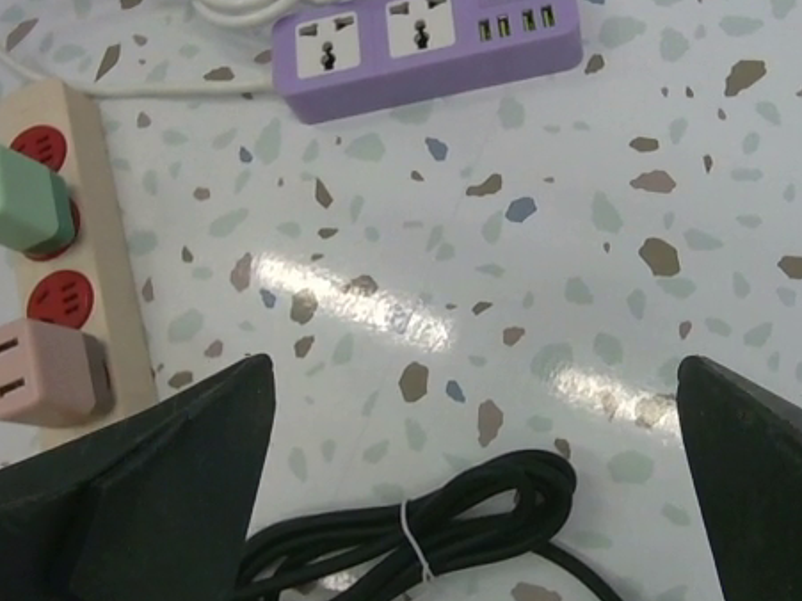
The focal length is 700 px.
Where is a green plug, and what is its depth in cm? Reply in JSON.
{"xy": [9, 200], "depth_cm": 31.0}
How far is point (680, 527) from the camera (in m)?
0.29
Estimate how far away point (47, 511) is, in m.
0.07
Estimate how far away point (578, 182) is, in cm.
34.5
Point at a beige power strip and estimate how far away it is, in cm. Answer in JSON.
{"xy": [48, 102], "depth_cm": 38.3}
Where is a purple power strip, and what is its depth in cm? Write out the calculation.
Pixel: (408, 43)
Edge pixels: (274, 73), (576, 8)
Size in the image = sqrt((576 - 274)**2 + (73 - 8)**2) = 309 px
Actual size ~ 15.5 cm
Depth = focal length * actual size / size in the image = 700 * 15.5 / 309 = 35.1 cm
